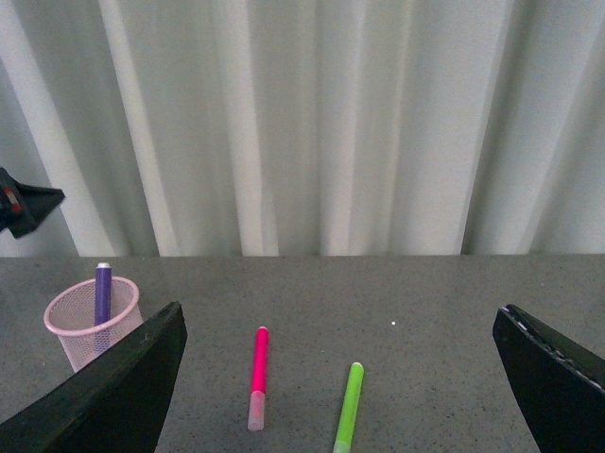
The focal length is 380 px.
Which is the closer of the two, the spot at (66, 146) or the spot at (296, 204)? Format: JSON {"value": "spot at (66, 146)"}
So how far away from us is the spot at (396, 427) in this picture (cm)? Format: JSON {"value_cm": 37}
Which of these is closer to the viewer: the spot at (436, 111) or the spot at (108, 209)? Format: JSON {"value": "spot at (436, 111)"}
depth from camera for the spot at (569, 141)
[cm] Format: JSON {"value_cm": 57}
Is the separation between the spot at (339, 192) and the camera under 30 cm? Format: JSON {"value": false}
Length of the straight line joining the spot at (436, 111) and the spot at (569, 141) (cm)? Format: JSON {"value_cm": 22}
